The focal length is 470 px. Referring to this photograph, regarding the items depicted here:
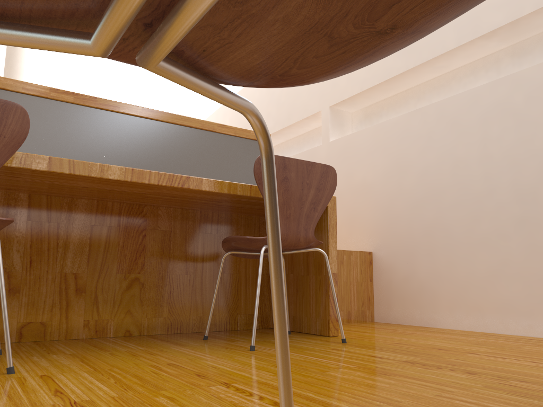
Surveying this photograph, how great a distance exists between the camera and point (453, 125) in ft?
8.10

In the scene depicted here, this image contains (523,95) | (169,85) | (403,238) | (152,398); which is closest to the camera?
(152,398)

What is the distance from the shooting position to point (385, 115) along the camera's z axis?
319cm

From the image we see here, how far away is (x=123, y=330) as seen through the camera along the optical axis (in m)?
1.95

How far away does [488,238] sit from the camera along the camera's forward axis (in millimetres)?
2244

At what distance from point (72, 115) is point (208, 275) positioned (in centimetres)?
92

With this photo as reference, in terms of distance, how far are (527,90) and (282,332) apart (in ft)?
7.21

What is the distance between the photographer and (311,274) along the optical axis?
212cm

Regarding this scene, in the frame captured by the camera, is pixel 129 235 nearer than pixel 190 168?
Yes

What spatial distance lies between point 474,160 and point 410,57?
0.79 m

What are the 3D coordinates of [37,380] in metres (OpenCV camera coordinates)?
(-0.53, 0.40, 1.07)

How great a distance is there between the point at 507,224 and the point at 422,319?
68 cm

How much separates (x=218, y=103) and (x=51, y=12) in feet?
16.6

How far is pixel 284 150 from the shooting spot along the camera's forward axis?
4.17 meters

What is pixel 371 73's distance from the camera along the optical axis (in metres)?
3.02

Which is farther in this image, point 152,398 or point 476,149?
point 476,149

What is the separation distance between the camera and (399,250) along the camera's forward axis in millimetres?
2688

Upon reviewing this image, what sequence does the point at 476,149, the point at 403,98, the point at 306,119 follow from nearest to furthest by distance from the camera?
the point at 476,149 < the point at 403,98 < the point at 306,119

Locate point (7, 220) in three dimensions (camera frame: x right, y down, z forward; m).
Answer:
(-0.70, 0.04, 1.25)

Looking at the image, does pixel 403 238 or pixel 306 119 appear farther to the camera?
pixel 306 119

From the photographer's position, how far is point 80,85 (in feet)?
23.3

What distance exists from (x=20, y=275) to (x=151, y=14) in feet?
5.92

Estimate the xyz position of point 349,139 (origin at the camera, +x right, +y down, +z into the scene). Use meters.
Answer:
(0.52, -0.43, 3.14)
